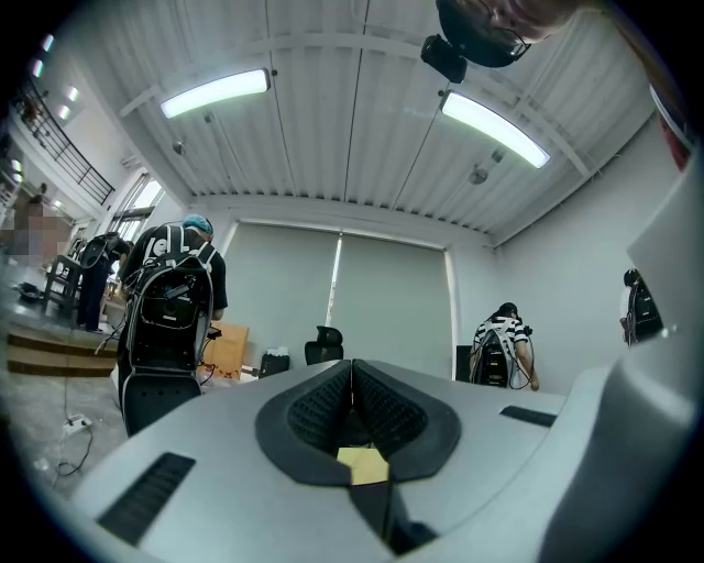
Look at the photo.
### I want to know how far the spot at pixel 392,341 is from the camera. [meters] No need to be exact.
About 2.30 m.

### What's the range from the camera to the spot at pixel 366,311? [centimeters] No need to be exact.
About 240 cm.

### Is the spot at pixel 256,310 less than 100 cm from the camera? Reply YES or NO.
NO.

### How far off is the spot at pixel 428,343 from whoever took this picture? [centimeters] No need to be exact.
About 232 cm.

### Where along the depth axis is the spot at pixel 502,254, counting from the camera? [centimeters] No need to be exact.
About 263 cm.

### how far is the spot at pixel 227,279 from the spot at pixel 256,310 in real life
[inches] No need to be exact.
About 30 in.

